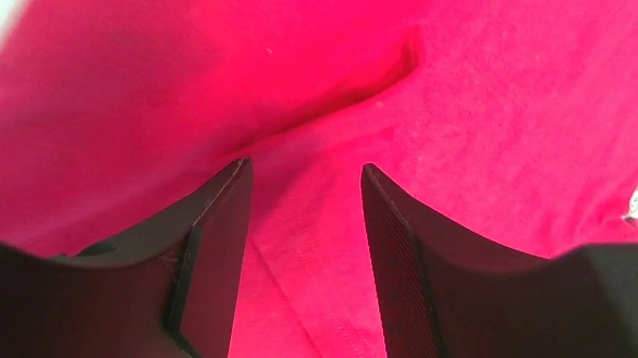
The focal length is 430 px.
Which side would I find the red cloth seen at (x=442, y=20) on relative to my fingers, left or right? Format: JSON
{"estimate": "right"}
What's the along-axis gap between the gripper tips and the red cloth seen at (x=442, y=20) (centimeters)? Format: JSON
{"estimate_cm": 5.9}
